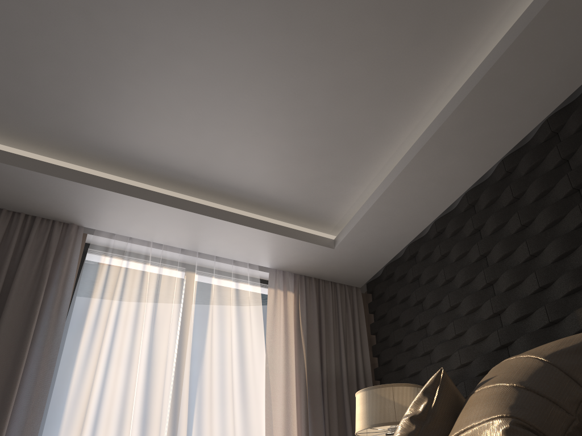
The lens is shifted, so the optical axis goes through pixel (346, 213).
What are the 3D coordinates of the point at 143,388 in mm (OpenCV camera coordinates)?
(-1377, 1194, 3396)

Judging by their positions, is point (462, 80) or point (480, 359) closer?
point (462, 80)

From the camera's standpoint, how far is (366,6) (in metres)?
2.44

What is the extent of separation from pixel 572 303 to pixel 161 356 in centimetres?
266

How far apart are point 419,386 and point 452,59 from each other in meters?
1.89

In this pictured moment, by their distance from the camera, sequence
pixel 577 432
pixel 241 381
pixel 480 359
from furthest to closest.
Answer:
pixel 241 381, pixel 480 359, pixel 577 432

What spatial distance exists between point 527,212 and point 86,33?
8.38ft

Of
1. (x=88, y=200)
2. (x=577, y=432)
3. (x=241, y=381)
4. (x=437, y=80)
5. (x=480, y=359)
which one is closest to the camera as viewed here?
(x=577, y=432)

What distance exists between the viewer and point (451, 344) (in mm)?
3400

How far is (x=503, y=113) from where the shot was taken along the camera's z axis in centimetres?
287

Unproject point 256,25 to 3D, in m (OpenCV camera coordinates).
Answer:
(-0.45, -0.94, 2.49)

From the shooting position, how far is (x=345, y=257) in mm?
4264

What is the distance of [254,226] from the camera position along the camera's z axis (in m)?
3.78

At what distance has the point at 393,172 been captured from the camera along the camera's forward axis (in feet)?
11.1

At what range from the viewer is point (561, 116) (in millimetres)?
2829

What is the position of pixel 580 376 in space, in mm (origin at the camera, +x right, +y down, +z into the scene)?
(671, 467, 1431)

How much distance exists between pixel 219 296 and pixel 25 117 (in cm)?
185

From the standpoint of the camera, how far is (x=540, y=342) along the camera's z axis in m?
2.68

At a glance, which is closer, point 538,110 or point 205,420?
point 538,110

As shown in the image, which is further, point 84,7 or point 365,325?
point 365,325

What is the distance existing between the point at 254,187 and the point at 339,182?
0.62m

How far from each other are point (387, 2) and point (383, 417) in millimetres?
2197

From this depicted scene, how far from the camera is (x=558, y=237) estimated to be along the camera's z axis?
2.73 m
